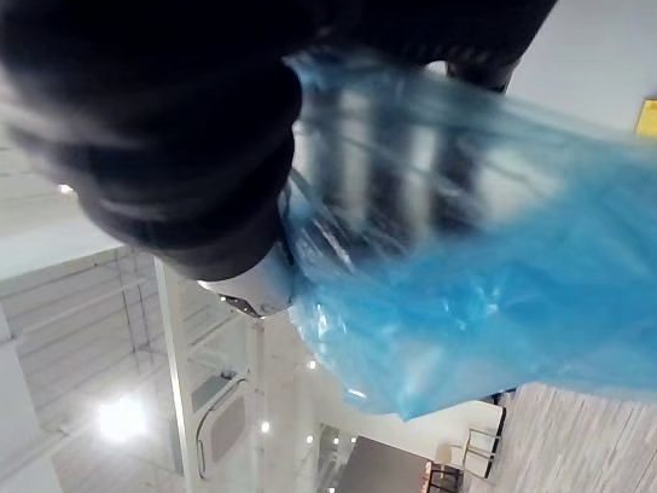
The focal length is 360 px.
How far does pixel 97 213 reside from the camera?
60mm

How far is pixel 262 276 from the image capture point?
88mm

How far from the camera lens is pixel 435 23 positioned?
74 millimetres

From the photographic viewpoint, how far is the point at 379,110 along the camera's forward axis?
0.10 m

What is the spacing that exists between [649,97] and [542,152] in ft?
5.11

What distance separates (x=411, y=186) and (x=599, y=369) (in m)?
0.11

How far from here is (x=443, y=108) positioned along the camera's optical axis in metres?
0.10

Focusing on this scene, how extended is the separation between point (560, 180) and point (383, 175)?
0.05 meters

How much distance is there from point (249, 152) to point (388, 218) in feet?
0.17

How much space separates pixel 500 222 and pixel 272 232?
6.1 cm

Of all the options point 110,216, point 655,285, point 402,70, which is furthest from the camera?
point 655,285

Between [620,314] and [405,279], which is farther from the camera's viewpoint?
[620,314]

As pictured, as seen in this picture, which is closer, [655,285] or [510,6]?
[510,6]

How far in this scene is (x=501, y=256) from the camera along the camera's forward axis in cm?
9.7

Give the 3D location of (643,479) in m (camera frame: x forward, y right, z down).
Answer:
(1.407, 1.262, 0.932)

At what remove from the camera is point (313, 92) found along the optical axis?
0.10 m

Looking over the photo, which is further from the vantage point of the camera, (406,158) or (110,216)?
(406,158)

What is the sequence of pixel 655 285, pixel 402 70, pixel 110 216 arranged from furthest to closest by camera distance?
pixel 655 285
pixel 402 70
pixel 110 216

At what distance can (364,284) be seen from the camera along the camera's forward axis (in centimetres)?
9.9

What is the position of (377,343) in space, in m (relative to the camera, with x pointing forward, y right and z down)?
(0.107, 0.015, 0.029)

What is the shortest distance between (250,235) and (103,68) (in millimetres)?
35

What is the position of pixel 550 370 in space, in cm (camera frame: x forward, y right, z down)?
(13.8, 8.4, 4.7)

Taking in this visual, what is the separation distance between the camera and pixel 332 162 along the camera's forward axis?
0.329 ft
